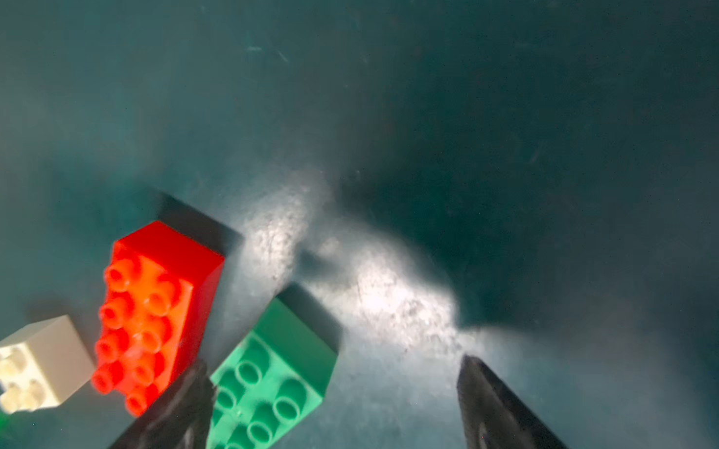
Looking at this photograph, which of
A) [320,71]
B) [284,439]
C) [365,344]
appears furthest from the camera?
[284,439]

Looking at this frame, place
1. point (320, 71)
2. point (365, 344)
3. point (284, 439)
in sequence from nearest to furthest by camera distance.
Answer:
point (320, 71), point (365, 344), point (284, 439)

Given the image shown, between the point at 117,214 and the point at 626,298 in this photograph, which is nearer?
the point at 626,298

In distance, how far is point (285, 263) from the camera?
0.124 meters

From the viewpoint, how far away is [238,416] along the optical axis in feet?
0.385

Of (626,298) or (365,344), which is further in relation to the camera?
(365,344)

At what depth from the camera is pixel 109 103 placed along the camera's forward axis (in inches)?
4.54

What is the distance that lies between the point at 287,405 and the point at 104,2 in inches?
5.80

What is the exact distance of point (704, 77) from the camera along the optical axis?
88 mm

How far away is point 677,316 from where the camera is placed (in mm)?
108

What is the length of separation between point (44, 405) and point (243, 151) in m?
0.149

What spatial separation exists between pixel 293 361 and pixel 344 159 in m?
0.065

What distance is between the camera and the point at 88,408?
17.3 cm

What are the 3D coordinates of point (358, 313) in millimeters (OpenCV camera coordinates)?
(-1, 30, 125)

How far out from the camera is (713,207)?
0.097 m

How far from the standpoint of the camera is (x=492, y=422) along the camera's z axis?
3.55 inches

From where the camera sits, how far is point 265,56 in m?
0.101

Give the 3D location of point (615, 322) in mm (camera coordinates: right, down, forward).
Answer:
(76, 27, 111)

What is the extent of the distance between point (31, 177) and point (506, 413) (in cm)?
19.8

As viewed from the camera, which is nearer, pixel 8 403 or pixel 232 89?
pixel 232 89

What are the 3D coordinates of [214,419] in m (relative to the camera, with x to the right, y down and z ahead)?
(-0.053, 0.065, 0.119)

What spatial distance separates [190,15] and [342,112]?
61 mm

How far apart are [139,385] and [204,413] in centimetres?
4.5
